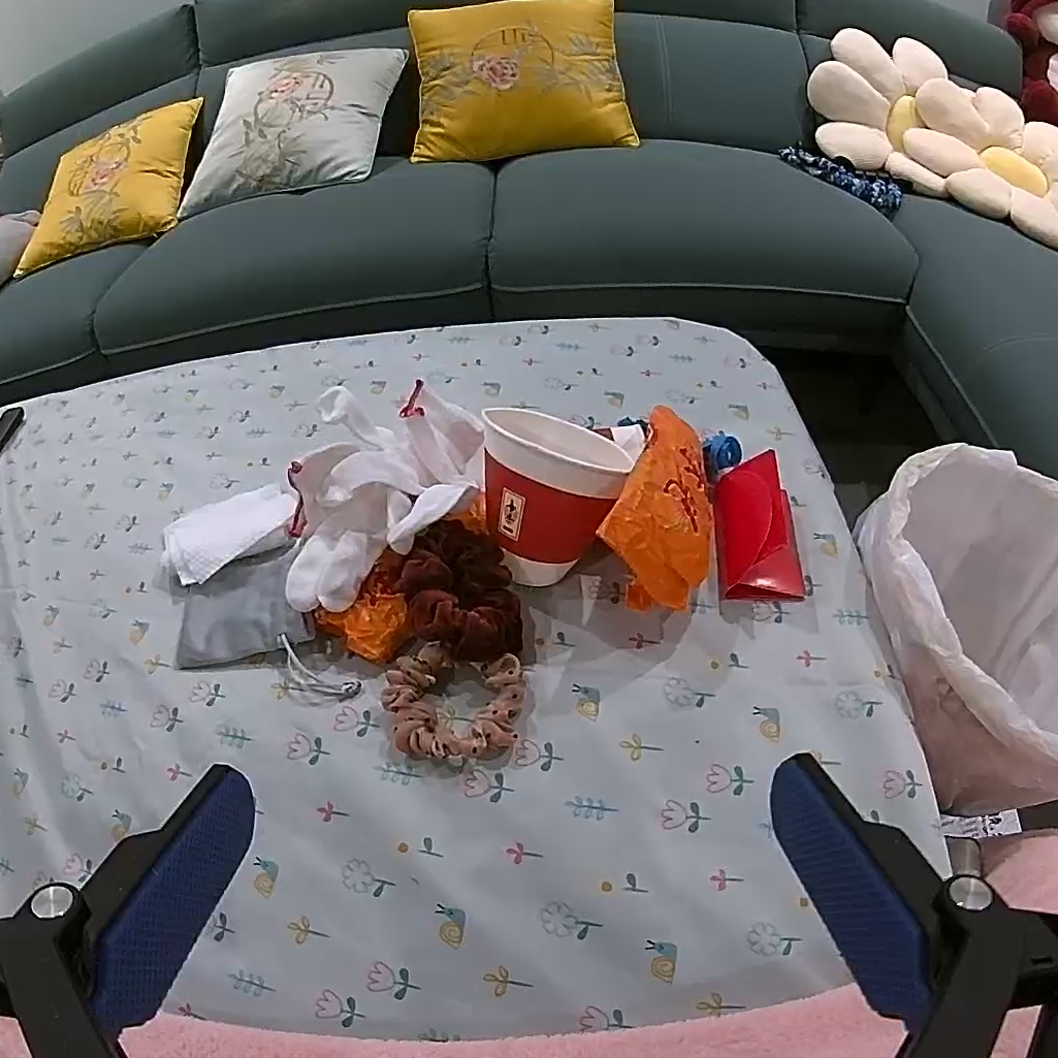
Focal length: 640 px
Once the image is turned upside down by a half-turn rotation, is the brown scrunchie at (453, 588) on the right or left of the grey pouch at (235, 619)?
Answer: left
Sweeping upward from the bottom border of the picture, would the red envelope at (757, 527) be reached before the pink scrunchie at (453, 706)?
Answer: no
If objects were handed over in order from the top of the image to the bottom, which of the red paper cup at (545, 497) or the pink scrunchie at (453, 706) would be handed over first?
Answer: the red paper cup
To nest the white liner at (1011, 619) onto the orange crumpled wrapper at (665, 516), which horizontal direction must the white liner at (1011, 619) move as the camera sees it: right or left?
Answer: left
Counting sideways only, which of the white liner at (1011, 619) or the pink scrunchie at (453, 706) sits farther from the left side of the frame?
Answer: the white liner
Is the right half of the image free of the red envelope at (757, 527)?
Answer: no
